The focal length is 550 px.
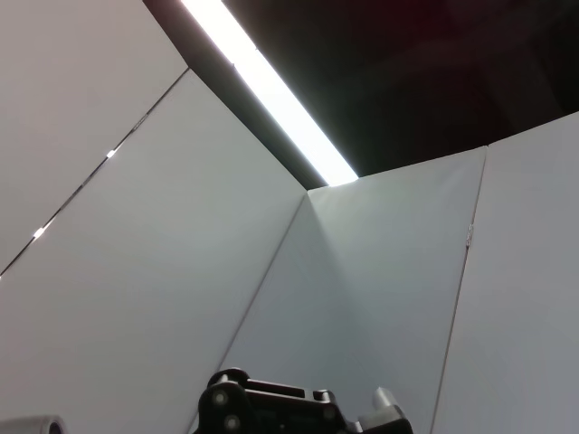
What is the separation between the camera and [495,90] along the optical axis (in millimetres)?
2639

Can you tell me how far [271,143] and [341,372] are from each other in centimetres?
230.5

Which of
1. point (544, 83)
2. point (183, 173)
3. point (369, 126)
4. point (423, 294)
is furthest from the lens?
point (369, 126)

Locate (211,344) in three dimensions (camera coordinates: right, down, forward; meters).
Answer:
(-0.143, 0.213, 0.927)

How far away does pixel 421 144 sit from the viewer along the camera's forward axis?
9.766ft

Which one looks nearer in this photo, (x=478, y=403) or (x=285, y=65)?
(x=478, y=403)

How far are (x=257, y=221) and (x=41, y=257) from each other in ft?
1.351

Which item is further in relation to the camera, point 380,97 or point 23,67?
point 380,97

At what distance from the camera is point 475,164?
93.4 cm

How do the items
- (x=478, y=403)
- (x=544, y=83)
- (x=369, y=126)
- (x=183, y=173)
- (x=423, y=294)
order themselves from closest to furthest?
(x=478, y=403) < (x=423, y=294) < (x=183, y=173) < (x=544, y=83) < (x=369, y=126)

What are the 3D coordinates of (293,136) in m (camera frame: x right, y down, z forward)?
(-0.012, -0.451, 2.983)

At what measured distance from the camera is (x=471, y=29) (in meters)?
2.441

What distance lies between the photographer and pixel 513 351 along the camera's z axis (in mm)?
632

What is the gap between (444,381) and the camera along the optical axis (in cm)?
65.9

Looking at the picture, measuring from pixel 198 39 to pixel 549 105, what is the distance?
1707 millimetres

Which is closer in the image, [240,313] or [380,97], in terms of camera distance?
[240,313]

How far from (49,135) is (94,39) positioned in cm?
19.1

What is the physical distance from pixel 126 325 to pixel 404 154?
2.445 m

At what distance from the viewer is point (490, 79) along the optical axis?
8.536 ft

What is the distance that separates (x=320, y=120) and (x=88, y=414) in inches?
96.82

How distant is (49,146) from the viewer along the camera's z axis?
80.8 centimetres

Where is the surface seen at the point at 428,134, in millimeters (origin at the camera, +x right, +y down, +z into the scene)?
(705, -449, 2920)

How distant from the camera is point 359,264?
0.915m
